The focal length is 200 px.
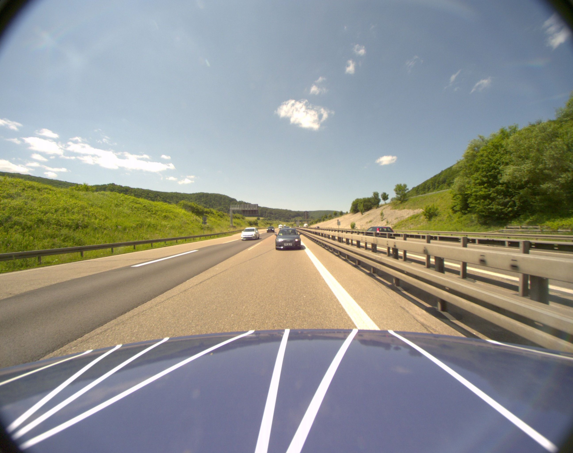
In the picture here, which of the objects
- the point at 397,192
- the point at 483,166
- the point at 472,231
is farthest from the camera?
the point at 397,192

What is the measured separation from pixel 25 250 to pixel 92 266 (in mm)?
5796

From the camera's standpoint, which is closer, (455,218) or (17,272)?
(17,272)

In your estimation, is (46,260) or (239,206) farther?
(239,206)

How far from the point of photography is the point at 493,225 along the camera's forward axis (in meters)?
23.0

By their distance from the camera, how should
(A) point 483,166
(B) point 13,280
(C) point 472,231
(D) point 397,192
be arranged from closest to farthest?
(B) point 13,280
(A) point 483,166
(C) point 472,231
(D) point 397,192

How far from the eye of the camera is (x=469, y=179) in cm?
2641

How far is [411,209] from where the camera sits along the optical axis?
50.8 m

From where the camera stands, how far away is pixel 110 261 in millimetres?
11490

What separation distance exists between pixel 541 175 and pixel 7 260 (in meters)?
40.6

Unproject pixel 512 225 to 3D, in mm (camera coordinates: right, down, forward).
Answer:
(23172, -381, 20726)

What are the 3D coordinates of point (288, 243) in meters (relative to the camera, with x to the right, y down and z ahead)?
(0.08, 0.97, 13.41)

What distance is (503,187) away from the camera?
21.1 meters

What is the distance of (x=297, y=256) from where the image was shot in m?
10.8

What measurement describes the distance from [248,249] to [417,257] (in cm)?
1287

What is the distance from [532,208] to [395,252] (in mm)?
27699

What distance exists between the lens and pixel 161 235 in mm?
24613

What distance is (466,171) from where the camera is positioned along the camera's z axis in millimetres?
27891

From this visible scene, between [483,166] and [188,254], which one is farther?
[483,166]

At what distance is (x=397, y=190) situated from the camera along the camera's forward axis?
63274 millimetres

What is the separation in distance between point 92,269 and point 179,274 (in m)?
4.92

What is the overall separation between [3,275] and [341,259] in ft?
46.6

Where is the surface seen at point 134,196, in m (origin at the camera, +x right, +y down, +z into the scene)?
(-23.86, -4.93, 31.35)
